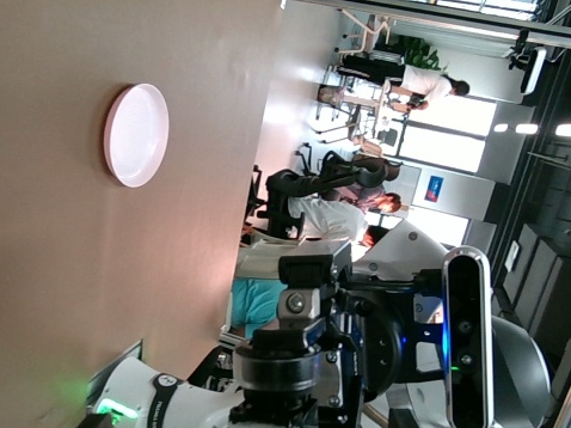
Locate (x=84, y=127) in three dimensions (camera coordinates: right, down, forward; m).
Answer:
(-0.298, -0.127, 0.689)

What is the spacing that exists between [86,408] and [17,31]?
673 millimetres

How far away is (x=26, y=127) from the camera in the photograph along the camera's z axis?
1.930 feet

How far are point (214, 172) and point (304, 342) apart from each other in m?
1.022

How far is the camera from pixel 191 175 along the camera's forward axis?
1.061 metres

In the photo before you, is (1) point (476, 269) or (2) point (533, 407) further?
(2) point (533, 407)

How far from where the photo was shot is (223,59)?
1.078m

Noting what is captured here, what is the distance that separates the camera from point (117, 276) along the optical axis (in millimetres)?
868

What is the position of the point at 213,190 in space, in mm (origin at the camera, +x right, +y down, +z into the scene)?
(-186, -59, 1201)

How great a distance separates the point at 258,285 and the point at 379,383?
1.644m

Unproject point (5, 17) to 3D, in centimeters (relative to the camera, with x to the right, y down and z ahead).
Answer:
(-31.5, -22.1, 53.0)

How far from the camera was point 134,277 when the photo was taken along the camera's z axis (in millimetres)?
926

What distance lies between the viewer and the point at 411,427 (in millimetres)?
128

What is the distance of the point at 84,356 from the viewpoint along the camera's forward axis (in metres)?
0.821

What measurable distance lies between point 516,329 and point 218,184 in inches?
36.61

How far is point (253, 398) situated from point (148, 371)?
2.752 ft

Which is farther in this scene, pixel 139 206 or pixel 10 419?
pixel 139 206

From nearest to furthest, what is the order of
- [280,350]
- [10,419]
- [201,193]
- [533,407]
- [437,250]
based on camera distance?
[280,350], [437,250], [533,407], [10,419], [201,193]

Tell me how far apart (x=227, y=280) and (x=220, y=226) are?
0.242 m

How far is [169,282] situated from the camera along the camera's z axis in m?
1.080

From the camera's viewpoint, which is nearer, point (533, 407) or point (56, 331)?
point (533, 407)

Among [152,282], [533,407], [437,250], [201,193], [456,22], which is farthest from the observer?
[456,22]

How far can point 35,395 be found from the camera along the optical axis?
0.717 metres
